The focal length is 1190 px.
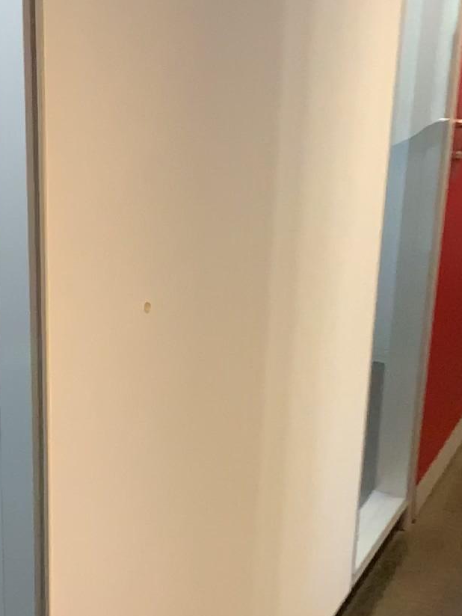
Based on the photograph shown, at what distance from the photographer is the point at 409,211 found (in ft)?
9.14

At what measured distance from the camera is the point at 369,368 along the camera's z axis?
264 centimetres

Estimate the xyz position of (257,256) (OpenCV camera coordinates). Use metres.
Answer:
(0.04, -0.08, 1.80)

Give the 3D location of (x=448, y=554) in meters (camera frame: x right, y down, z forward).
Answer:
(0.55, 0.62, 3.00)

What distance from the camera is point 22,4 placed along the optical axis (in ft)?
3.68

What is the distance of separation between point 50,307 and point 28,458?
17 cm

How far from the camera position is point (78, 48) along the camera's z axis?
48.6 inches

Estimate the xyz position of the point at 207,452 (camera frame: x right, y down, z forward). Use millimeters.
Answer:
(-35, 215, 1759)

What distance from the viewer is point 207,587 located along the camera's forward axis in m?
1.85

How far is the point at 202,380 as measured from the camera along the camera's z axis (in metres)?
1.69

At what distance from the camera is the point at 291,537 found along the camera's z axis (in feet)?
6.95

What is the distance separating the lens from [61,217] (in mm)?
1264

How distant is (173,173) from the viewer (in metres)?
1.51
